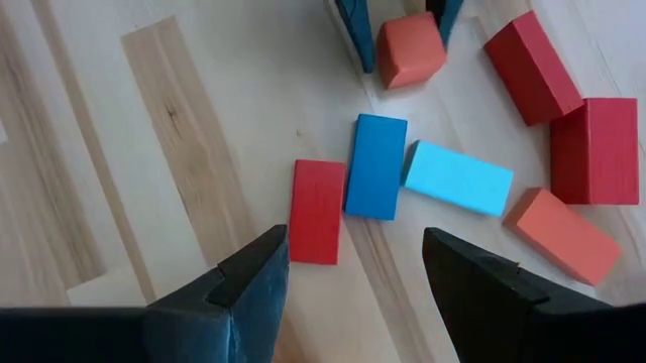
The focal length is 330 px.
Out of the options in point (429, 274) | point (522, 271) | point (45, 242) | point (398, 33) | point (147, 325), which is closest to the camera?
point (147, 325)

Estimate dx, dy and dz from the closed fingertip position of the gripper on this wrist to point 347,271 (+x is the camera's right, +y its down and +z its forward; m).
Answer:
(0.002, 0.036, 0.096)

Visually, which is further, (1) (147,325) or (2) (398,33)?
(2) (398,33)

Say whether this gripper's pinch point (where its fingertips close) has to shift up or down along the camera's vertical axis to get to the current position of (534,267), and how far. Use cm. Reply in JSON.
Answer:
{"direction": "down", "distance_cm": 3.5}

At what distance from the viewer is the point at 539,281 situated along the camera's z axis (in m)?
0.068

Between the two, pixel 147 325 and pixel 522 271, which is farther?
pixel 522 271

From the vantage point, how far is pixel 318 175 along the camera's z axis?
0.627 ft

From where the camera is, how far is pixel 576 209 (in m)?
0.206

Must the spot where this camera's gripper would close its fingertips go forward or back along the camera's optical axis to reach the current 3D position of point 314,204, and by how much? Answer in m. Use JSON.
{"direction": "forward", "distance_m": 0.081}

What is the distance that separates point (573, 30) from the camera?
0.209 m

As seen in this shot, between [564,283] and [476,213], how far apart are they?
0.072 meters

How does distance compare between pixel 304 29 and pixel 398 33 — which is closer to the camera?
pixel 398 33

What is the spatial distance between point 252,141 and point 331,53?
0.245ft

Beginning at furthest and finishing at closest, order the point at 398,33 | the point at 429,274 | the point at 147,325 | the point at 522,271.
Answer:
the point at 398,33 → the point at 429,274 → the point at 522,271 → the point at 147,325

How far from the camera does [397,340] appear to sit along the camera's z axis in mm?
204

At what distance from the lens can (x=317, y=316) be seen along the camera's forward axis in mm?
204

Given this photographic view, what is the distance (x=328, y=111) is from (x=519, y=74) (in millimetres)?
116

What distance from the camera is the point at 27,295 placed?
0.667ft

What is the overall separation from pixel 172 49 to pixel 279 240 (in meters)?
0.176

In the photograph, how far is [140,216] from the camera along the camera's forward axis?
205mm

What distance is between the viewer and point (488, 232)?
206 mm

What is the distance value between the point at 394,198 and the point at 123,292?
178 mm

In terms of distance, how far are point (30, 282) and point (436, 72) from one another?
11.36 inches

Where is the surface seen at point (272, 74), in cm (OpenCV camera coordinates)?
(-3.6, -7.0, 20.7)

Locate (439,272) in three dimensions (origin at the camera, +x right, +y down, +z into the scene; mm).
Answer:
(32, 25, 93)

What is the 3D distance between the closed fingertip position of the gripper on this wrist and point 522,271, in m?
0.050

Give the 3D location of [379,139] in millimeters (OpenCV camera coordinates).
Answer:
(30, -26, 192)
